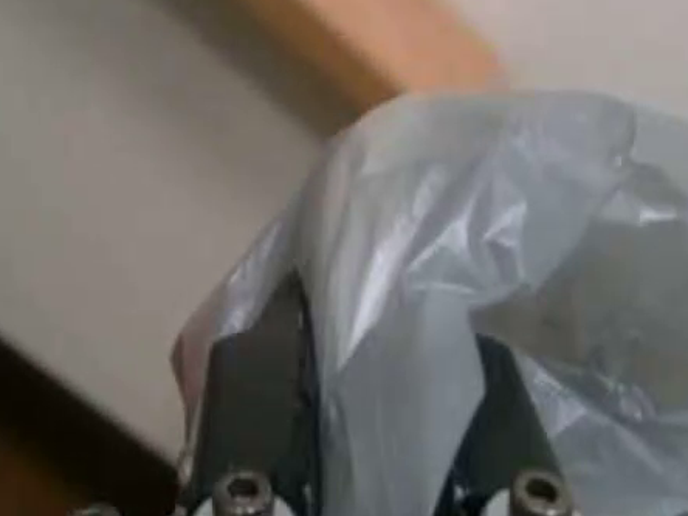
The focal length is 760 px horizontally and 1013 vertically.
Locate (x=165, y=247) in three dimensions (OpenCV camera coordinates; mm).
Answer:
(-70, -3, 290)

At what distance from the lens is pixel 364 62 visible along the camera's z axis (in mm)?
233

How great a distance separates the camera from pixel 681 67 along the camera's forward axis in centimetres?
60.2

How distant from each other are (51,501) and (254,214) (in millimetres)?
358

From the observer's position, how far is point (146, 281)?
0.294 m

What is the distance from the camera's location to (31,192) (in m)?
0.283

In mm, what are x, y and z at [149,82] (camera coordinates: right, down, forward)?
(-69, -47, 269)

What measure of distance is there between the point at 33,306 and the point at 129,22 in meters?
0.098

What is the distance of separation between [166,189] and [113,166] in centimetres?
2.0

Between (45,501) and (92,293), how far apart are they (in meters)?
0.307

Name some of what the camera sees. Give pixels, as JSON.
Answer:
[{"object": "bag", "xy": [628, 273]}]

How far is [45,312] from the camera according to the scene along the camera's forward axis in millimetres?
298

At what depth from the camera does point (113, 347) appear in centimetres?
30.3

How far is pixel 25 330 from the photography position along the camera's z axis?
30.1cm

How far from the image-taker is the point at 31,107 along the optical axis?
27.3 centimetres
